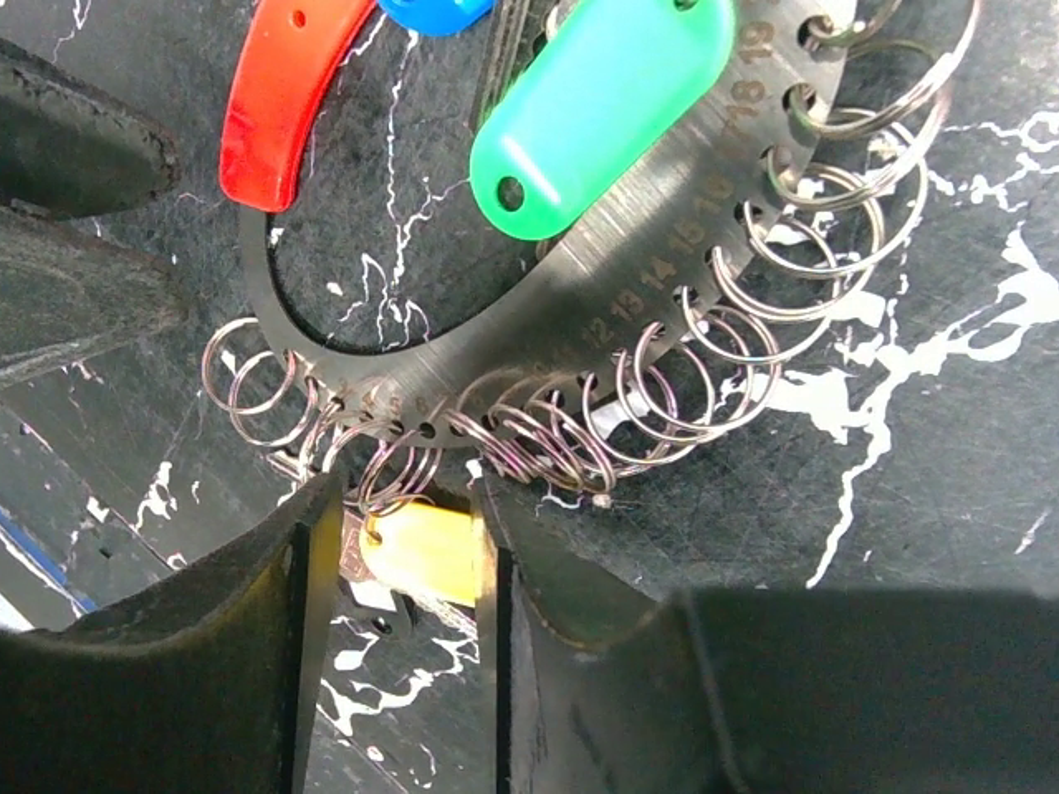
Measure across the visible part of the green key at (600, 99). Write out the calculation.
True span ≈ 2.1 cm
Endpoints: (547, 46), (648, 146)
Span in pixels = √((648 − 547)² + (146 − 46)²) = 142 px
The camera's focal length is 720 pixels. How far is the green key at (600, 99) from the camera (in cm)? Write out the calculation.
Distance from the camera = focal length × true span / span in pixels = 720 × 2.1 / 142 = 10.6 cm
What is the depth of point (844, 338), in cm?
11.3
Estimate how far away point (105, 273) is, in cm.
9.6
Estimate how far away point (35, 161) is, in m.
0.113
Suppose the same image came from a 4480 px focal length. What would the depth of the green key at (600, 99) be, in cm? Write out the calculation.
Distance from the camera = focal length × true span / span in pixels = 4480 × 2.1 / 142 = 66.3 cm
